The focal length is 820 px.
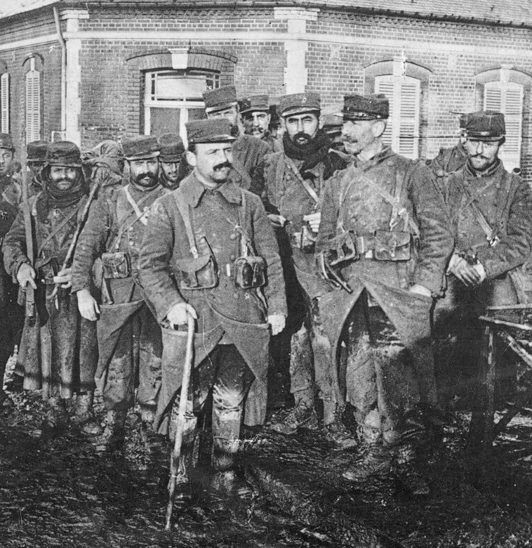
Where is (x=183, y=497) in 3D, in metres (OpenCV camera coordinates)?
(-0.44, 1.18, 4.33)

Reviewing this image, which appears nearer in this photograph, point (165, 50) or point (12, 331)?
point (165, 50)

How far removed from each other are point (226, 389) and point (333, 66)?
1819 millimetres

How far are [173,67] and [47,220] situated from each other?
136 centimetres

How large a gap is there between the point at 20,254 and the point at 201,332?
1443 millimetres

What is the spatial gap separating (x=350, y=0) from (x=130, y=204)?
1731mm

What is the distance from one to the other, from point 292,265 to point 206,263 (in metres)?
0.83

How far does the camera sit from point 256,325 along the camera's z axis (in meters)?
4.42

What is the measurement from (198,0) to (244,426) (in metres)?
2.30

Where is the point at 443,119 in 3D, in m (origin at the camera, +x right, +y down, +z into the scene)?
(0.94, -0.82, 4.32)

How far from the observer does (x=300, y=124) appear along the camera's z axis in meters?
4.57

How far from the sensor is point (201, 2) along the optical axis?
424 centimetres

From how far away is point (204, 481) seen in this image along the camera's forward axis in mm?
4451

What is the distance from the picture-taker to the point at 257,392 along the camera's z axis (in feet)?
14.9

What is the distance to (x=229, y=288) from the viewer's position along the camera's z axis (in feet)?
14.3

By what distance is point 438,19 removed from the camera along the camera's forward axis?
431cm

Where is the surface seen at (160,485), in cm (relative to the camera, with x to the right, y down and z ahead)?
(-57, 114, 440)

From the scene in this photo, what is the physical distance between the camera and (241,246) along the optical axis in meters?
4.37

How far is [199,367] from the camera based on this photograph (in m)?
4.44

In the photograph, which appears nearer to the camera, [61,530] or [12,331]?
[61,530]

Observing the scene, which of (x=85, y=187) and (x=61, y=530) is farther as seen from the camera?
(x=85, y=187)
